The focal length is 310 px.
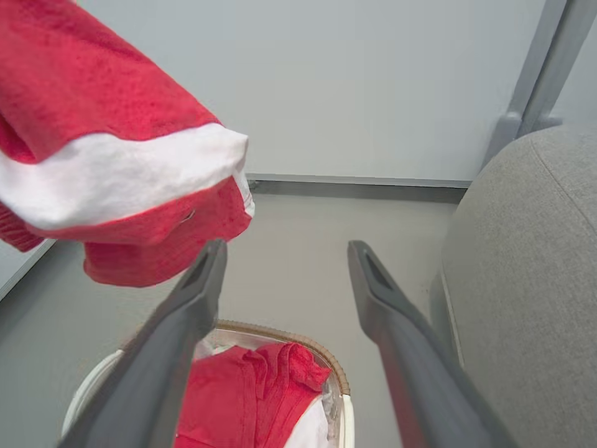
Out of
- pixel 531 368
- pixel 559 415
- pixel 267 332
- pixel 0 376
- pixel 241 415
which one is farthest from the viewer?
pixel 0 376

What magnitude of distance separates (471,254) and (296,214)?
41.9cm

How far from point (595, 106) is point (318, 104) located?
0.471 m

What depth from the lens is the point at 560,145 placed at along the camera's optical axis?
31.0cm

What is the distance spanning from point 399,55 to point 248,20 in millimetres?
263

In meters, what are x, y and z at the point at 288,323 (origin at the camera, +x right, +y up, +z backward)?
(-0.017, -0.172, -0.526)

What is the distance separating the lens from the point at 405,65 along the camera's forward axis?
531mm

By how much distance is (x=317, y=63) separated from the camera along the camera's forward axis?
544 mm

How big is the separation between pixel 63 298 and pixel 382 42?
2.553 ft

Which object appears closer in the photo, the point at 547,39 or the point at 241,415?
the point at 241,415

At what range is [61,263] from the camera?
2.161 ft

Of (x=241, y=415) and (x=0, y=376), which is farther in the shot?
(x=0, y=376)

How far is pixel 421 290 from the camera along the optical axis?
560mm

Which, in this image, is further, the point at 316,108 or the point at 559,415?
the point at 316,108

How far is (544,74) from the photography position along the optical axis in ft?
1.682

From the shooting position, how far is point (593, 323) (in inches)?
8.14

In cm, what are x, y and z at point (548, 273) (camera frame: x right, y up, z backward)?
(19.7, -3.9, -25.0)

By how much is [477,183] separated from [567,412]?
0.267 metres

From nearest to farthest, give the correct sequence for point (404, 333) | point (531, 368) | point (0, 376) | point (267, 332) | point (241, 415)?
point (404, 333)
point (531, 368)
point (241, 415)
point (267, 332)
point (0, 376)

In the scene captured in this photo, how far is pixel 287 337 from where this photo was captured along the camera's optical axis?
14.31 inches

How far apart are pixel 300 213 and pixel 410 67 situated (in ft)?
1.188

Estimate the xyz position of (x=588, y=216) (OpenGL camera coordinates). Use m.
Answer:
(0.226, 0.006, -0.246)

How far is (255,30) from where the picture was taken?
518 millimetres
